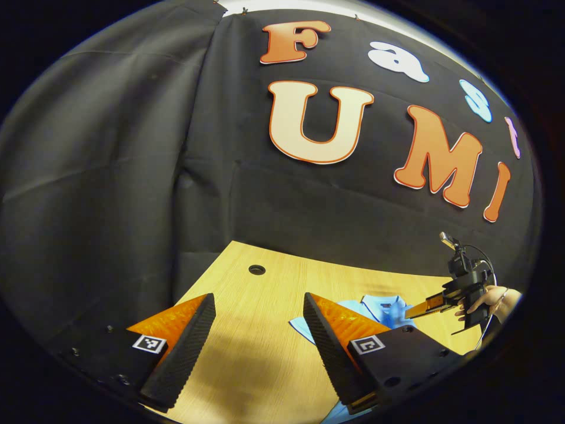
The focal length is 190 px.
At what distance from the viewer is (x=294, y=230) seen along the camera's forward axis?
2.171 feet

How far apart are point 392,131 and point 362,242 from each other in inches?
17.19

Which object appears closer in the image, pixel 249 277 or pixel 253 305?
pixel 253 305

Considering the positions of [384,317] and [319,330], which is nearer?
[319,330]

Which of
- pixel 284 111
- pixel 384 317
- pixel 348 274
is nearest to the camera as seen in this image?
pixel 384 317

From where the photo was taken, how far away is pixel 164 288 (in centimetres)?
51.9

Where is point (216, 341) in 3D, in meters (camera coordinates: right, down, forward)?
(-0.132, 0.316, 0.296)

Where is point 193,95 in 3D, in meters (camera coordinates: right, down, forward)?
(-0.260, -0.418, 0.429)

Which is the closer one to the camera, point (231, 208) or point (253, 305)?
point (253, 305)

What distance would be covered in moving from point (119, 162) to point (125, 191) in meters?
0.09

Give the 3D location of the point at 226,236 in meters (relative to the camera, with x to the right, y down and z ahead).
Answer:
(-0.215, 0.107, 0.695)

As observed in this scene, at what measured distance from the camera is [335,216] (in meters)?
0.61

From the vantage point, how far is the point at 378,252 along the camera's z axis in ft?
2.05

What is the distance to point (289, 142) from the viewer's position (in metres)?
0.56

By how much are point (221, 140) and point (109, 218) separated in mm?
433

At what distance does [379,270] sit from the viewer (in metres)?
0.65

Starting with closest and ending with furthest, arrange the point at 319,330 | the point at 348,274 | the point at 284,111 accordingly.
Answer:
1. the point at 319,330
2. the point at 284,111
3. the point at 348,274

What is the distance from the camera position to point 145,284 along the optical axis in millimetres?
450

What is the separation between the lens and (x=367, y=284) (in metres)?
0.59

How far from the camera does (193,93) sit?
0.43m

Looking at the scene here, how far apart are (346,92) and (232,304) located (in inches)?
30.11

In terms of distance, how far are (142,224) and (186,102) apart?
43.1 centimetres

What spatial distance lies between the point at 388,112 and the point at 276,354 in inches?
30.69
